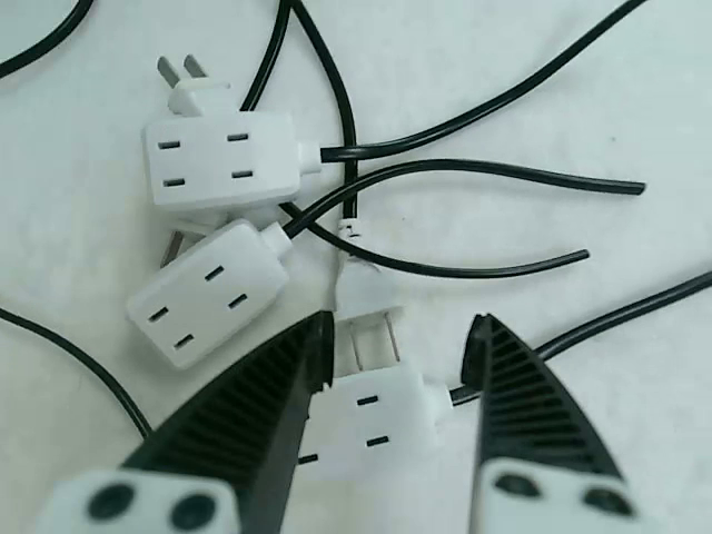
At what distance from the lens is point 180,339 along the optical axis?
16.2 cm

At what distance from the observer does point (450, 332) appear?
0.569 ft

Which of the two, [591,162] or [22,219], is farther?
[22,219]

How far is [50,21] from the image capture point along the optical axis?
221 millimetres

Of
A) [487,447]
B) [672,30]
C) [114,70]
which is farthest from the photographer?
[114,70]

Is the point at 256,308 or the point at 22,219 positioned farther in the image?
the point at 22,219

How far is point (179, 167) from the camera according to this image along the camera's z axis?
0.530ft

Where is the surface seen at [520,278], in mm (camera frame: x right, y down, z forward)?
(53, 4, 175)

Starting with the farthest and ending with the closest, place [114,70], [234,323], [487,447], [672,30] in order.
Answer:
1. [114,70]
2. [672,30]
3. [234,323]
4. [487,447]

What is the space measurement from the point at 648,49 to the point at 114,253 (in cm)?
21.5

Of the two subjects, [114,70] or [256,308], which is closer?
[256,308]

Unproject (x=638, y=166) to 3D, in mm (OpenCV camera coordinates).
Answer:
(95, -36, 178)

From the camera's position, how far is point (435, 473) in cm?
16.4

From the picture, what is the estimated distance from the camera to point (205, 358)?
0.181 m

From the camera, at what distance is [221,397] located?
0.321ft

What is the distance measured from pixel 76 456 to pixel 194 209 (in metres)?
0.100

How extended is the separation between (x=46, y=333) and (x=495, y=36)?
0.204m

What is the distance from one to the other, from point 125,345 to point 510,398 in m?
0.146

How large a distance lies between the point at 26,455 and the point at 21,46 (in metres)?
0.173

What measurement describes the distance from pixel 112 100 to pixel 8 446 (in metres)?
0.140

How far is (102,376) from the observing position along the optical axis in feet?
0.591

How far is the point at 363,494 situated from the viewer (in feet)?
0.544

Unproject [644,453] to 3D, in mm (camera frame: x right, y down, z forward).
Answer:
(87, 59, 159)
